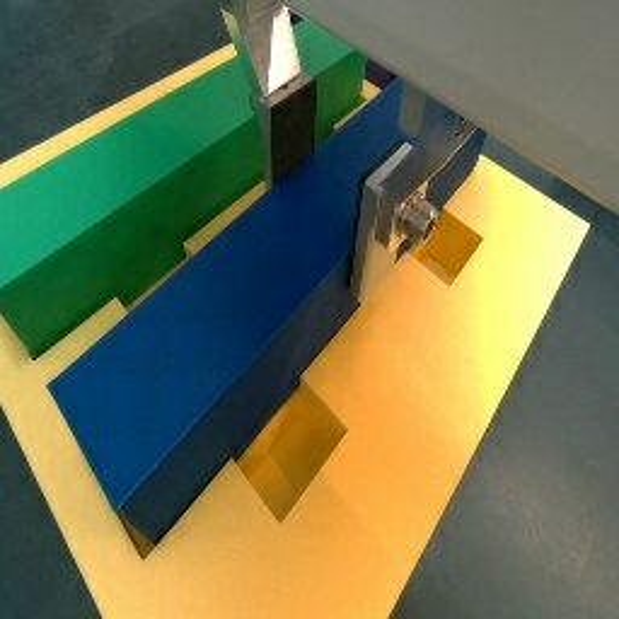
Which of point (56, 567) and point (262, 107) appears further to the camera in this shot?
point (56, 567)

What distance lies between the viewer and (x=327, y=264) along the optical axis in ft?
0.401

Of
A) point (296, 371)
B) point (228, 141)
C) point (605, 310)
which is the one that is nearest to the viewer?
point (296, 371)

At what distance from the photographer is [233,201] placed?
0.184 m

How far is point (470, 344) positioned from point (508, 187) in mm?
87

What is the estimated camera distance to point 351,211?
0.442 ft

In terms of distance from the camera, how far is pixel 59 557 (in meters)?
0.154

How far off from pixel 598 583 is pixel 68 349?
0.227 meters

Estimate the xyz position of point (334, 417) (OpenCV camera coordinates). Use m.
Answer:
(0.012, 0.028, 0.134)

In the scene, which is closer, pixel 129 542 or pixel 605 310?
pixel 129 542

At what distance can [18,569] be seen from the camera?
0.497 feet

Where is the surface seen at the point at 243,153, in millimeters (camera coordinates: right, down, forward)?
(-27, -55, 175)

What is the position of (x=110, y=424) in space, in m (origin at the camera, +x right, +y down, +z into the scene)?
(-0.048, 0.021, 0.093)

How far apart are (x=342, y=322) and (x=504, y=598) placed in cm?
11.0

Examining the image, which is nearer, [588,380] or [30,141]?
[588,380]

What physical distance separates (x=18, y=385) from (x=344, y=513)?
11.9cm

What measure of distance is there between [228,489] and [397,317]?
8.2cm

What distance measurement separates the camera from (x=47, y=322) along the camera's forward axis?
0.136 meters

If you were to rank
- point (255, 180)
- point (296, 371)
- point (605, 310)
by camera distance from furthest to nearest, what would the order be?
1. point (605, 310)
2. point (255, 180)
3. point (296, 371)

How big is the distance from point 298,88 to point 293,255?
4.5cm

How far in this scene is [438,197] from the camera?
0.567 feet

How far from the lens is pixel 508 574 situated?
159 mm

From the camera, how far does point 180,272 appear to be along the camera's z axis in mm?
118
